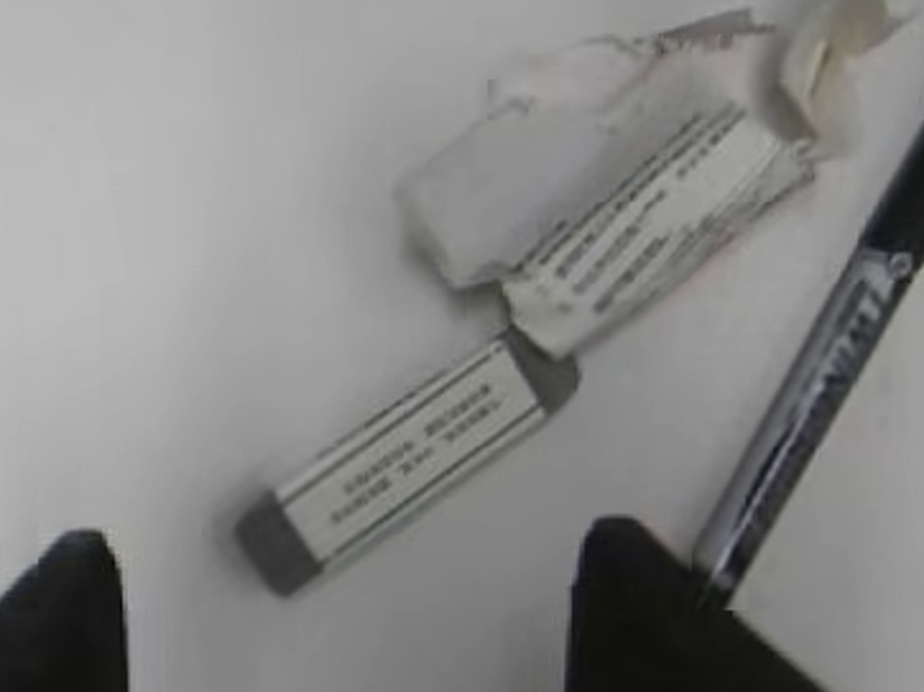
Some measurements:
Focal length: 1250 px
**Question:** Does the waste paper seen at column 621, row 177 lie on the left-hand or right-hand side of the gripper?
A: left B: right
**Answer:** B

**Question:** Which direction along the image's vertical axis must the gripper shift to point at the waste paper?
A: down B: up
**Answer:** B

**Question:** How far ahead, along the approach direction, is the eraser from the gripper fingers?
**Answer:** 3 inches

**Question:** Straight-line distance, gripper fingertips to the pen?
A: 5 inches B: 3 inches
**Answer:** A

